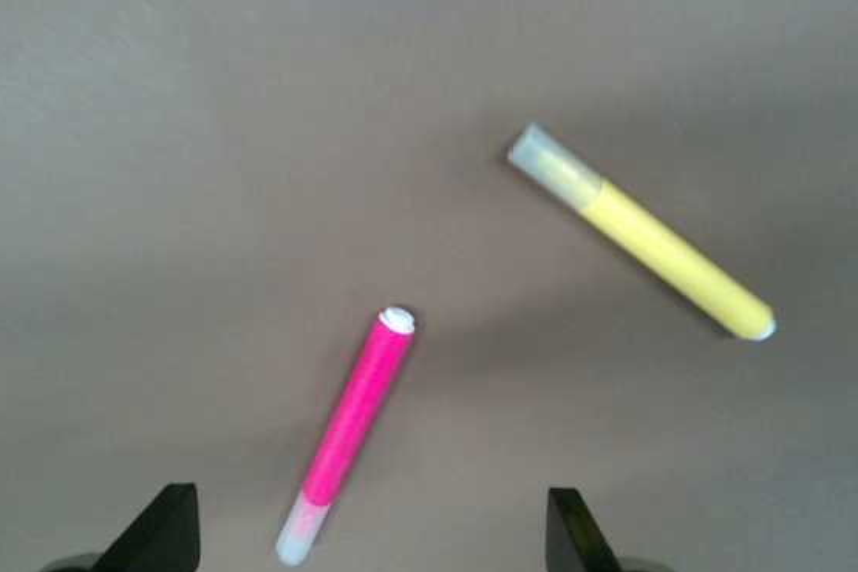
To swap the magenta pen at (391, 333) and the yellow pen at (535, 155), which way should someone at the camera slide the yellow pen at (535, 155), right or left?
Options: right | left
left
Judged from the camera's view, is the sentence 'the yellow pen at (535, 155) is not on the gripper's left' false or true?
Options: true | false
true
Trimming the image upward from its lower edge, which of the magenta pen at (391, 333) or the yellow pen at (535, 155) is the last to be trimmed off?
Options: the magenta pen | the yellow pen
the yellow pen
